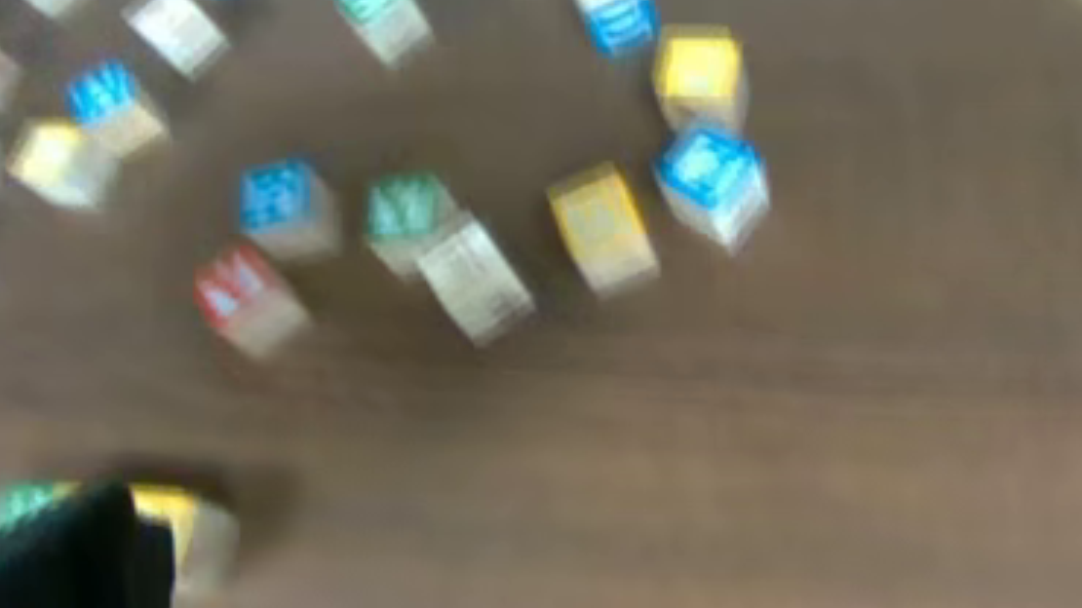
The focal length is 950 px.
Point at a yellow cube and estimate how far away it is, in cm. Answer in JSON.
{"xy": [703, 86], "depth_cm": 39.8}
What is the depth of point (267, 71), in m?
0.517
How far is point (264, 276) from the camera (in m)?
0.409
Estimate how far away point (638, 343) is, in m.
0.379
